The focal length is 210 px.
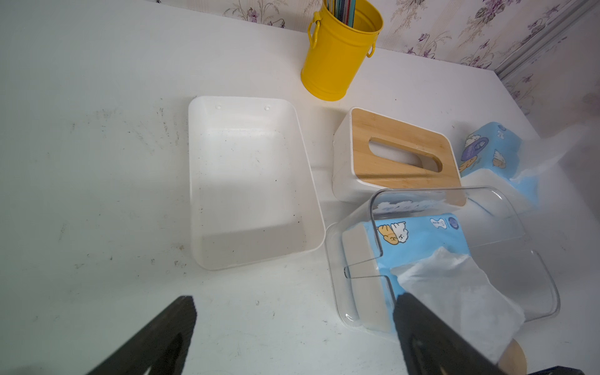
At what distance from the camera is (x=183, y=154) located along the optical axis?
10.54 inches

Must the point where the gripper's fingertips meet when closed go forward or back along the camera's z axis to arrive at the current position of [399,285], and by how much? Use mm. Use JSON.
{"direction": "forward", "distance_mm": 102}

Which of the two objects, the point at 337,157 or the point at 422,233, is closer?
the point at 422,233

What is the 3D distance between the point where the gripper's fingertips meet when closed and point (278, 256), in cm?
15.5

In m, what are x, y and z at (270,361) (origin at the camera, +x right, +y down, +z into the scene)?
(-0.025, 0.162, 0.206)

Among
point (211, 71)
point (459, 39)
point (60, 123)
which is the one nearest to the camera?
point (60, 123)

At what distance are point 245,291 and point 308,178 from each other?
0.439 ft

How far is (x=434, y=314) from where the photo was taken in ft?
0.25

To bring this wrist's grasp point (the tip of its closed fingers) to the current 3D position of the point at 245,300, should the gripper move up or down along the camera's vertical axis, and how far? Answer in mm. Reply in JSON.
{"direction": "down", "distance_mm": 63}

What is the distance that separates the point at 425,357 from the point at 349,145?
228 millimetres

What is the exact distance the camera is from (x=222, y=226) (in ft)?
0.80

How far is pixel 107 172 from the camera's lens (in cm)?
23.7

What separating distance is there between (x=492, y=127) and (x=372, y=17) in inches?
11.34

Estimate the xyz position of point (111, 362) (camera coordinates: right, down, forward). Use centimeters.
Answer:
(-5.3, 4.8, 6.1)

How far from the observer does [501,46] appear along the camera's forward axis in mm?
607

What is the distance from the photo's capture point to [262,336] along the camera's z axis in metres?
0.21

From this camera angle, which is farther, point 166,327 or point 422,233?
point 422,233

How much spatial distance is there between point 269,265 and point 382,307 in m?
0.12

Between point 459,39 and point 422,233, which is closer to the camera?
point 422,233

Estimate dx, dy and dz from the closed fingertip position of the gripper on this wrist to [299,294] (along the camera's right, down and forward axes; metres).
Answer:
(0.004, 0.066, 0.142)

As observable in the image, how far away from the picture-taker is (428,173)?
11.36 inches

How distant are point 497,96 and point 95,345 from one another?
0.89 m

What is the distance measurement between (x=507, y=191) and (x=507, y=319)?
25.5 centimetres

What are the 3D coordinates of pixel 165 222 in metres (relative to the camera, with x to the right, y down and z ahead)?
(-0.143, 0.039, 0.231)

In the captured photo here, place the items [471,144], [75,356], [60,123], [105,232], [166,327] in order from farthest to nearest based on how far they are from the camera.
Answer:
[471,144], [60,123], [105,232], [75,356], [166,327]

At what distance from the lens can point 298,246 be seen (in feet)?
0.84

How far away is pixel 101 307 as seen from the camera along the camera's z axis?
0.19 m
